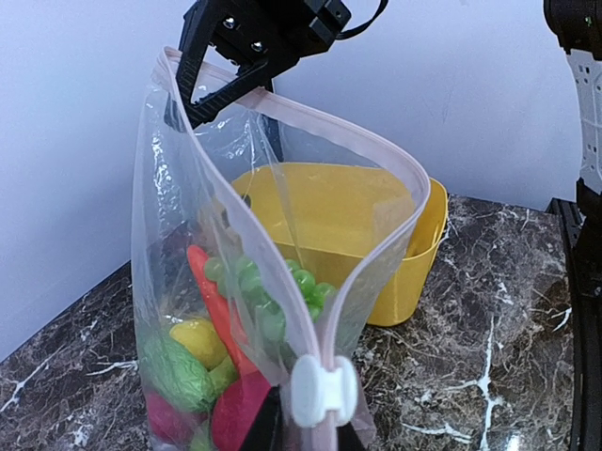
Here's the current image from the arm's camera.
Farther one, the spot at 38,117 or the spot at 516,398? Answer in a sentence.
Of the spot at 38,117 and the spot at 516,398, the one farther from the camera is the spot at 38,117.

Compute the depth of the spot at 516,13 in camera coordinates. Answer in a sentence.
Seen from the camera, the spot at 516,13 lies at a depth of 41.4 cm.

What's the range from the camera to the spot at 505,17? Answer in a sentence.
From the viewpoint of this photo, the spot at 505,17 is 43.1 cm away.

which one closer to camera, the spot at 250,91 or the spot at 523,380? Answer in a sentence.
The nearer to the camera, of the spot at 250,91 and the spot at 523,380, is the spot at 250,91.

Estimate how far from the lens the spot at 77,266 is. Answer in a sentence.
The depth of the spot at 77,266 is 49.3 cm.

